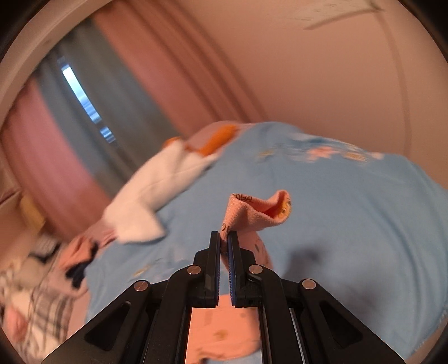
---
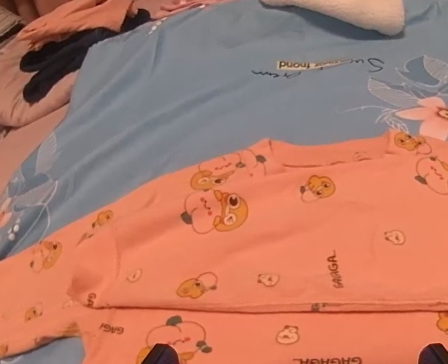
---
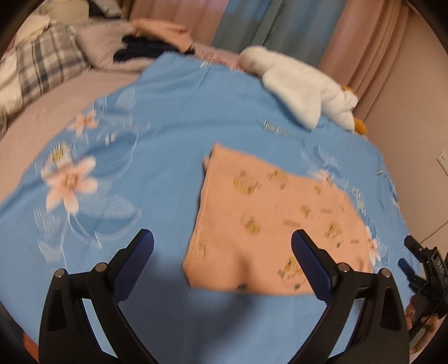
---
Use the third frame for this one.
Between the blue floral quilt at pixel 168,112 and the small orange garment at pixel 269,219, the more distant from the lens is the blue floral quilt.
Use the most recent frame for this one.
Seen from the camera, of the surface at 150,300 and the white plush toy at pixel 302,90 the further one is the white plush toy at pixel 302,90.
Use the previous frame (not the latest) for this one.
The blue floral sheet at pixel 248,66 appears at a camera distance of 45.8 cm.
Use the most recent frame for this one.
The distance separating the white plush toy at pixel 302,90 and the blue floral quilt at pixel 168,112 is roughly 44.8 cm.
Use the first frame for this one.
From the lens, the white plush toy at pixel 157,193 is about 62.6 cm away.
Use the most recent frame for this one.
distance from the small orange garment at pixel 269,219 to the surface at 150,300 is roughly 19.2 cm
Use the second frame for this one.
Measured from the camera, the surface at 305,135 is 30.6 cm away.
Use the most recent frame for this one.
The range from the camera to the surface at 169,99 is 40.2 cm.
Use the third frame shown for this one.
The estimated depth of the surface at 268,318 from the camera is 14.7 cm.
